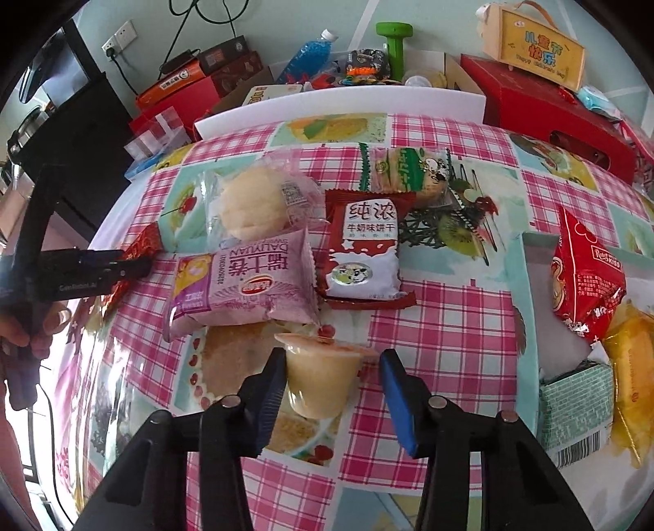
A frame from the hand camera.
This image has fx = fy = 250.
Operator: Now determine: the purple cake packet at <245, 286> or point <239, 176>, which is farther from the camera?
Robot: Point <239, 176>
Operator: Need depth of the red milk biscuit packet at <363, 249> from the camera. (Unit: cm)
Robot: 13.7 centimetres
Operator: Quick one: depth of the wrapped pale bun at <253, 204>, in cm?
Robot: 16.0 centimetres
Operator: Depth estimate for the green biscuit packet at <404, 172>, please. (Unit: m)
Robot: 0.160 metres
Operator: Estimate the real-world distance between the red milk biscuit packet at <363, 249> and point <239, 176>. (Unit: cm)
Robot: 10.8 centimetres
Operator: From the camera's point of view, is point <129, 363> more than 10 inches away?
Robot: No
